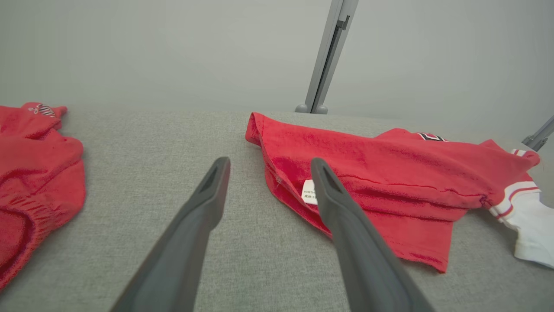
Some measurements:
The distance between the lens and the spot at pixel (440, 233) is 8 inches.
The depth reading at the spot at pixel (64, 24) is 18 inches.
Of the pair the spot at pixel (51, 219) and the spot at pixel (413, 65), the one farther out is the spot at pixel (413, 65).
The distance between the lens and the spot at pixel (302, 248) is 7 inches.
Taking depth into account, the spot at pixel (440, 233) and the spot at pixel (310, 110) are 21 inches apart.
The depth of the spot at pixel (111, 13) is 19 inches.
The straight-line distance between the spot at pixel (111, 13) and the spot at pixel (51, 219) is 21 inches.
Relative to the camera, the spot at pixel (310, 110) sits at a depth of 27 inches.
